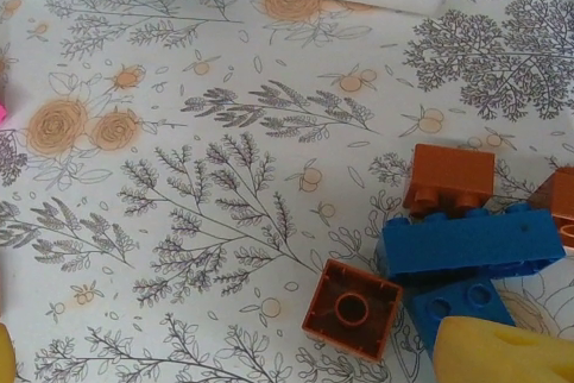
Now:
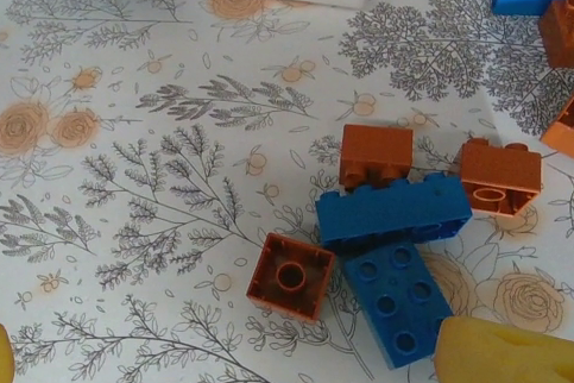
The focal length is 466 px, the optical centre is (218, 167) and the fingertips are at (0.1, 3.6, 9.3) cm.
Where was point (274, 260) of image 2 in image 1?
[331, 288]
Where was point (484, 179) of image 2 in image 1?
out of view
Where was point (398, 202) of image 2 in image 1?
[476, 235]
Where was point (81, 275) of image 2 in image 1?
[117, 288]
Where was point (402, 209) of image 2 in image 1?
[480, 243]
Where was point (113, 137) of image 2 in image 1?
[155, 141]
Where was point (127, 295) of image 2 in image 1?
[167, 314]
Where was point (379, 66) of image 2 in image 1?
[448, 79]
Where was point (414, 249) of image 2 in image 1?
[492, 288]
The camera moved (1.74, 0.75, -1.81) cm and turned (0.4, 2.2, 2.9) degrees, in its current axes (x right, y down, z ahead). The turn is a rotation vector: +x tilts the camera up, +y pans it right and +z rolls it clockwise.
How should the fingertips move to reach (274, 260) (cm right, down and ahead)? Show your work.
Match in image 1: (331, 288)
Lens distortion: small
Without the rotation = (331, 288) rotated by (-0.4, -2.2, -2.9) degrees = (318, 285)
Shift in x = 318 - 274 = 44 px
Pixels from centre = 318 - 218 = 100 px
Depth = (focal length * move right - pixels from centre * move ahead) / shift = (466 * 1.74 - 100 * (-1.81)) / 44 = (810.84 - (-181)) / 44 = 991.84 / 44 = 22.5 cm
Right of the camera = (x - centre x) * depth / focal length = (274 - 218) * 22.5 / 466 = 2.7 cm
Down from the camera = (y - centre y) * depth / focal length = (260 - 167) * 22.5 / 466 = 4.5 cm
Offset = (right, down, depth) - fingertips = (2.7, 4.5, 22.5) - (0.1, 3.6, 9.3) = (2.6, 0.9, 13.2) cm
If I closed now, would that point be between the fingertips? no
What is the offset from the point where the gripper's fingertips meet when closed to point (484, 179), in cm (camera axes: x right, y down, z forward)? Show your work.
Match in image 1: out of view, so can't triangulate
Depth: about 19.9 cm
Right of the camera = (x - centre x) * depth / focal length = (484 - 218) * 19.9 / 466 = 11.4 cm
Down from the camera = (y - centre y) * depth / focal length = (179 - 167) * 19.9 / 466 = 0.5 cm
Offset = (right, down, depth) - fingertips = (11.4, 0.5, 19.9) - (0.1, 3.6, 9.3) = (11.3, -3.1, 10.6) cm
If I closed now, would that point be between the fingertips? no
